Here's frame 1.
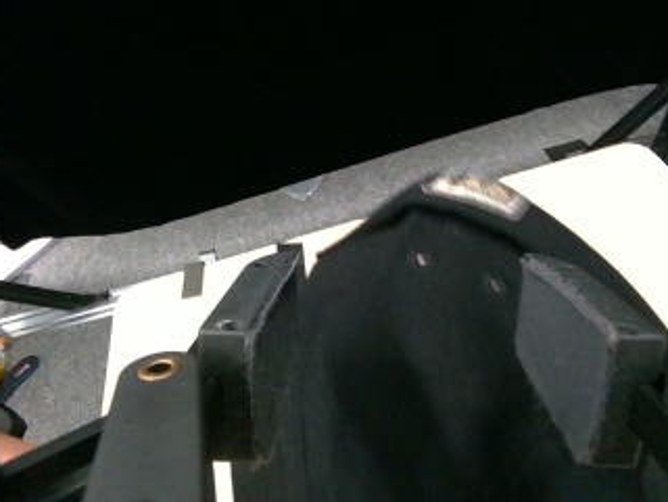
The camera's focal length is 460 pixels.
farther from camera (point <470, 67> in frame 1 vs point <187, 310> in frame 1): Point <470, 67> in frame 1
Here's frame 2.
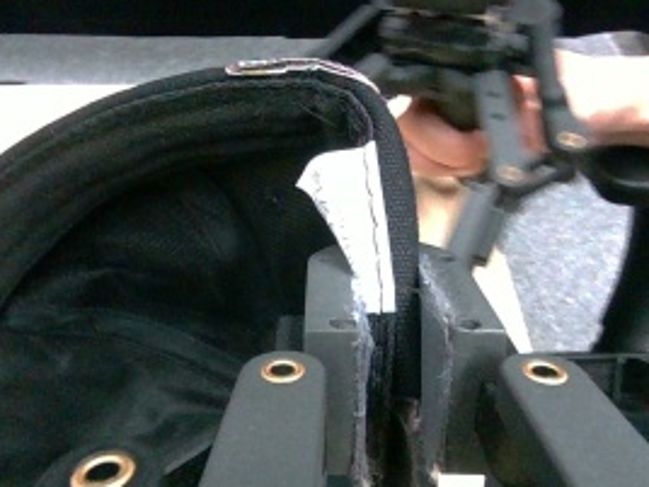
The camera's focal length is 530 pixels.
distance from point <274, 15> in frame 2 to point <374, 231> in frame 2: 48.0 in
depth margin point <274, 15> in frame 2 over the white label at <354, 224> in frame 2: 43.2 in
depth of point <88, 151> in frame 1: 42.5 in
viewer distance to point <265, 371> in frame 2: 2.9 in
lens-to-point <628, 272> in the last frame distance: 16.9 in
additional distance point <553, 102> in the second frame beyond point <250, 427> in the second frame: 4.6 in
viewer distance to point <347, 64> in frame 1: 41.1 in
